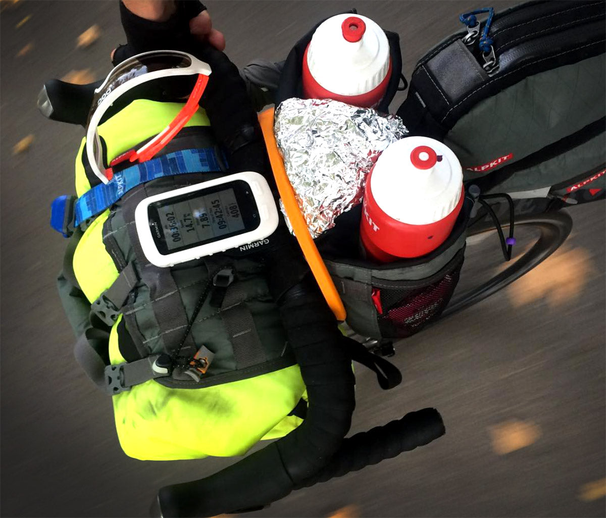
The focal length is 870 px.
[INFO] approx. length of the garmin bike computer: 4.4 inches
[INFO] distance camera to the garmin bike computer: 27.5 inches
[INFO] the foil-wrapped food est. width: 4.0 inches
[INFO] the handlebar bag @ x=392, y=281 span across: 4.2 inches
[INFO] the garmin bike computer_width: 2.2 inches
